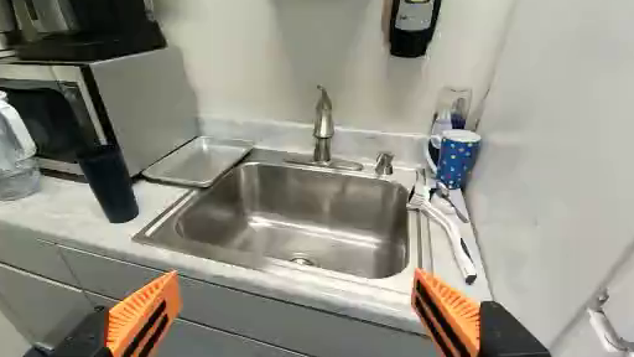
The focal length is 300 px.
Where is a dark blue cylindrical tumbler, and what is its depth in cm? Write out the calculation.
Position in the image: (110, 184)
Edge pixels: (95, 148), (127, 220)
Size in the image = sqrt((127 - 95)**2 + (220 - 148)**2) = 79 px
True size ~ 17.9 cm
Distance from the camera = focal length * true size / size in the image = 300 * 17.9 / 79 = 68.0 cm
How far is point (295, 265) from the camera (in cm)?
59.1
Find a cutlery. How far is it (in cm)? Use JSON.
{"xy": [446, 196], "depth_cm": 79.0}
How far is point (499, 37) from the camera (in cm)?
73.0
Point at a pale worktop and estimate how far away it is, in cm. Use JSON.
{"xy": [61, 212], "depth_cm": 76.5}
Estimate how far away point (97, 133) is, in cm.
74.9
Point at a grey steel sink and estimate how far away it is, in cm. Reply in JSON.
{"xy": [313, 217], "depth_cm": 100.7}
